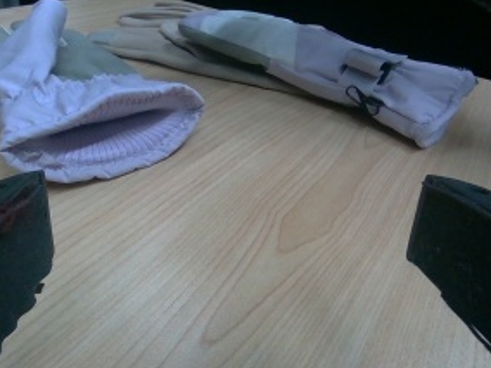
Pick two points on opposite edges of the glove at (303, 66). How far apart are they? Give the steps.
Physical size ≈ 22.7 cm
Opposite edges: (181, 29), (456, 112)
Apparent size = √((456 - 181)² + (112 - 29)²) = 287 px
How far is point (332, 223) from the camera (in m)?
0.19
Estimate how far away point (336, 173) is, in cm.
23.2
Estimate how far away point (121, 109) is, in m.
0.20
